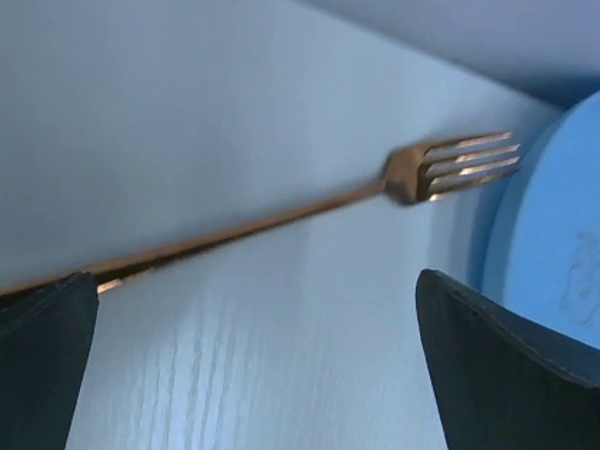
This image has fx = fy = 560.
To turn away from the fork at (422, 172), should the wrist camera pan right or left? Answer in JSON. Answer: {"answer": "left"}
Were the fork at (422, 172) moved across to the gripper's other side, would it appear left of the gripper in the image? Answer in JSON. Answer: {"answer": "yes"}
